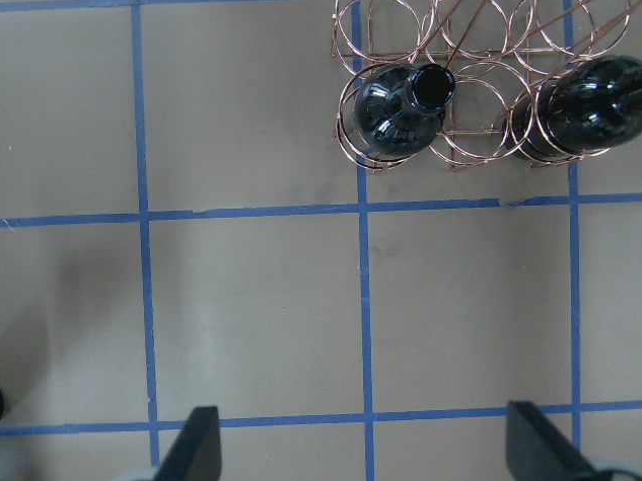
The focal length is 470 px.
### Estimate how far from the lens pixel (496, 282) is.
20.8 inches

### Tell me the distance from the viewpoint to pixel (469, 228).
20.7 inches

### How far from the camera would you say pixel (452, 193) is?
20.6 inches

### Can you tell if pixel (365, 60) is more than 51 inches away from the camera?
no

### In this picture, how far from the camera is pixel (528, 276)?
20.8 inches

### What's the camera depth reading for pixel (181, 133)?
20.5 inches

### Work out how far pixel (301, 411) is from the camera's viewpoint.
21.0 inches

### Give me the direct distance from pixel (301, 411) to pixel (181, 133).
13.4 inches

